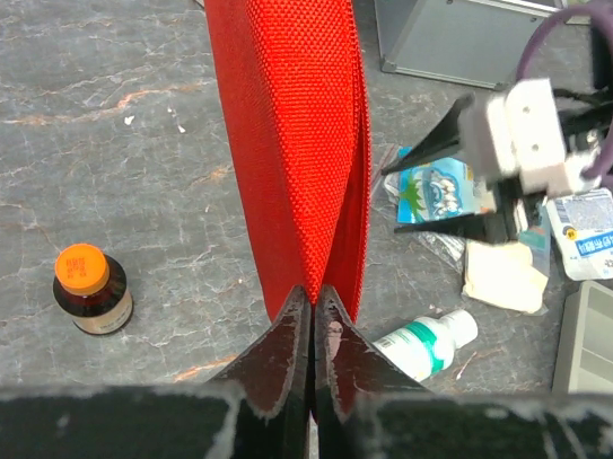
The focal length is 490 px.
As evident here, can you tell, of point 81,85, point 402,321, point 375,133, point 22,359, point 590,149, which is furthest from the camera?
point 375,133

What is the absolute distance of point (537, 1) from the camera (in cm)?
51.3

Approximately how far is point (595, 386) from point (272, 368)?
18.52 inches

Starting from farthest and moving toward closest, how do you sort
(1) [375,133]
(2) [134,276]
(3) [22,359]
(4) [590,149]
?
(1) [375,133] → (2) [134,276] → (3) [22,359] → (4) [590,149]

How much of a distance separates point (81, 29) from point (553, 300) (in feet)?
1.764

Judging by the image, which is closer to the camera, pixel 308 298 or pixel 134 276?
pixel 308 298

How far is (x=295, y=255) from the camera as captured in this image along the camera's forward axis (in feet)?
0.449

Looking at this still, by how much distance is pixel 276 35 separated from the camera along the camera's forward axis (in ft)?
0.406

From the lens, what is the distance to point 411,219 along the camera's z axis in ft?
1.497

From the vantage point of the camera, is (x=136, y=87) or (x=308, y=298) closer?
(x=308, y=298)

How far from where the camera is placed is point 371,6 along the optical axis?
0.591 metres

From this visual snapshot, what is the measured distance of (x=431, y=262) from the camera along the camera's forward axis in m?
0.463

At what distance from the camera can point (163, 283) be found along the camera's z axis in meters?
0.398

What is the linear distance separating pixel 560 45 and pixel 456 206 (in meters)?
0.353

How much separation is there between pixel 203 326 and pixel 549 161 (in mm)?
277

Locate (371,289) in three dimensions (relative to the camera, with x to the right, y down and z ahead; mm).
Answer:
(59, 54, 437)

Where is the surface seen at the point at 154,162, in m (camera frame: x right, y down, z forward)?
(-0.137, -0.060, 0.442)

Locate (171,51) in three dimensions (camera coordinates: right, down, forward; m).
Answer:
(-0.137, -0.180, 0.497)

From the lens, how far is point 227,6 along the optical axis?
0.137 metres

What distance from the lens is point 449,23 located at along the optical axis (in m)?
0.488

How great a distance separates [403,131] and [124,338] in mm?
342

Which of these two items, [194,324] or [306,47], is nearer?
[306,47]

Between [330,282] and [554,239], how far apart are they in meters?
0.435
